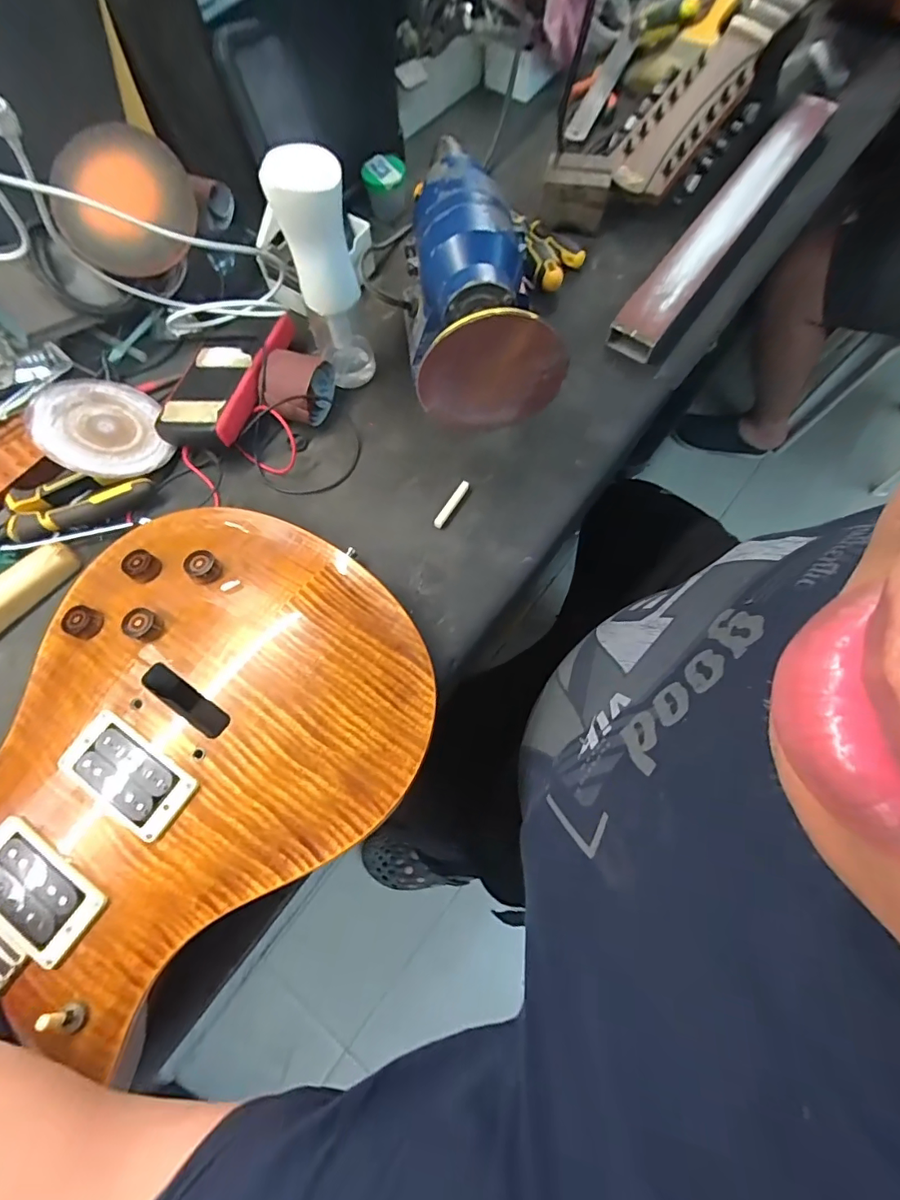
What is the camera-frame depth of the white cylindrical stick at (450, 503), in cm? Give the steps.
Opposite edges: (469, 482), (435, 528)
True size across the line of sight: about 5.5 cm
Apparent size = sqrt((469 - 435)^2 + (528 - 482)^2) = 57 px
Focal length: about 490 px
Depth = focal length * true size / apparent size = 490 * 5.5 / 57 = 47.3 cm
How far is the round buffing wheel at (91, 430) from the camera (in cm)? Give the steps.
Opposite edges: (33, 443), (169, 443)
True size across the line of sight: about 13.0 cm
Apparent size = 169 - 33 = 136 px
Depth = focal length * true size / apparent size = 490 * 13.0 / 136 = 46.8 cm
